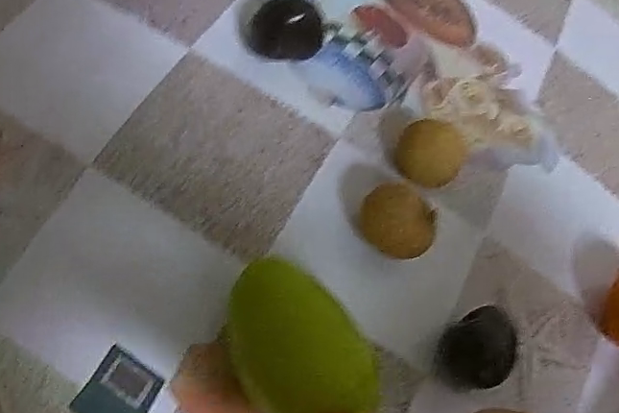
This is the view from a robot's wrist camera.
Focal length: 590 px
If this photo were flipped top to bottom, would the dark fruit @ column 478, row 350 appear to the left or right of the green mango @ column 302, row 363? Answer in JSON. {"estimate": "right"}
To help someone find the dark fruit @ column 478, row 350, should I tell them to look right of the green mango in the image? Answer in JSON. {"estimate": "yes"}
